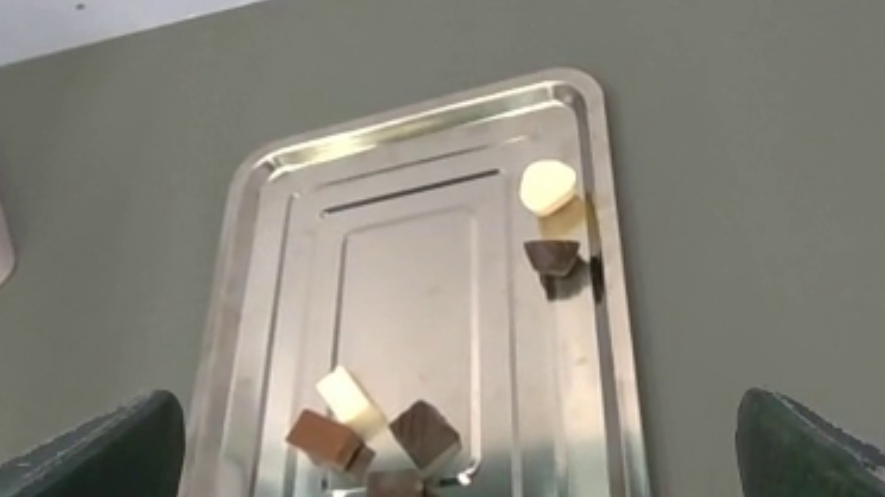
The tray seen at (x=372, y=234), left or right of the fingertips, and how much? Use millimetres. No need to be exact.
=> 63 mm to the left
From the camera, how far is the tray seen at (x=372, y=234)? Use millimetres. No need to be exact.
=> 582 mm
